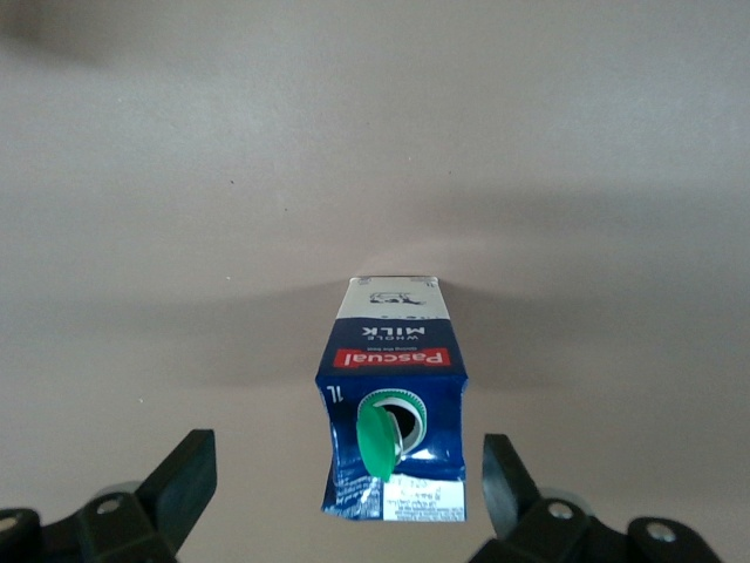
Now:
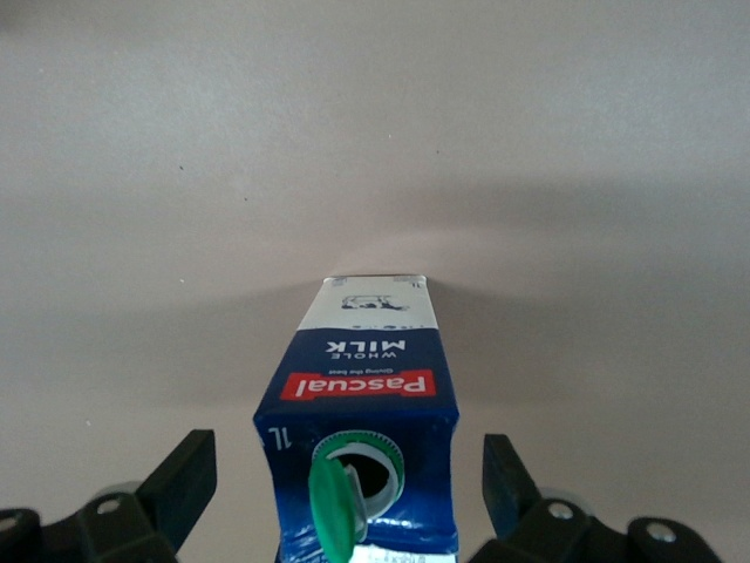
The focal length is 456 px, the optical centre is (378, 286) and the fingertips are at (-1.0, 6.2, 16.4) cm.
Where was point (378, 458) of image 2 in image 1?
[409, 408]
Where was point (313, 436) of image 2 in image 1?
[359, 393]
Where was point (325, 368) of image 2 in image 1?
[364, 346]
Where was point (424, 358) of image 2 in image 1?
[440, 340]
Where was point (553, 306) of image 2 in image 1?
[549, 305]
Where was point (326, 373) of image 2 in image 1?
[365, 350]
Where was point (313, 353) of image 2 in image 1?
[353, 335]
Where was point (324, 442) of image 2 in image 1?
[367, 397]
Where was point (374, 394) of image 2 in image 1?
[403, 364]
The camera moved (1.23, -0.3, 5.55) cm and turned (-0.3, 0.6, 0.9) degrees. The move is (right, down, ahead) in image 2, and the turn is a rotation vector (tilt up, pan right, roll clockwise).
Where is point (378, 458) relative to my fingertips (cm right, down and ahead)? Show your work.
Match in image 1: (409, 408)
Lens distortion: small
Corrected for the turn = (409, 408) rotated by (0.3, -0.6, -0.9) degrees = (406, 405)
Disparity in y = 405 − 458 = -53 px
Pixels from centre = 405 − 286 = 119 px
Depth = (focal length × move down − pixels from centre × move ahead) ÷ disparity = (456 × (-0.3) − 119 × 5.55) ÷ (-53) = (-136.8 − 660.45) ÷ (-53) = -797.25 ÷ (-53) = 15.0 cm
Right of the camera = (x − centre x) × depth ÷ focal length = (378 − 378) × 15.0 ÷ 456 = 0.0 cm
Down from the camera = (y − centre y) × depth ÷ focal length = (458 − 286) × 15.0 ÷ 456 = 5.7 cm
From the fingertips = (right, down, depth) − fingertips = (0.0, 5.7, 15.0) − (-1.0, 6.2, 16.4) = (1.0, -0.5, -1.4) cm
Between the fingers? yes
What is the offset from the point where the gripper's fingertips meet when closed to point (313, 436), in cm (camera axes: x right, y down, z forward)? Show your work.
Match in image 1: (359, 393)
Lens distortion: small
Corrected for the turn = (359, 393) rotated by (0.3, -0.6, -0.9) degrees = (356, 391)
Disparity in y = 391 − 436 = -45 px
Pixels from centre = 391 − 286 = 105 px
Depth = (focal length × move down − pixels from centre × move ahead) ÷ disparity = (456 × (-0.3) − 105 × 5.55) ÷ (-45) = (-136.8 − 582.75) ÷ (-45) = -719.55 ÷ (-45) = 16.0 cm
Right of the camera = (x − centre x) × depth ÷ focal length = (313 − 378) × 16.0 ÷ 456 = -2.3 cm
Down from the camera = (y − centre y) × depth ÷ focal length = (436 − 286) × 16.0 ÷ 456 = 5.3 cm
From the fingertips = (right, down, depth) − fingertips = (-2.3, 5.3, 16.0) − (-1.0, 6.2, 16.4) = (-1.3, -0.9, -0.4) cm
Between the fingers? yes
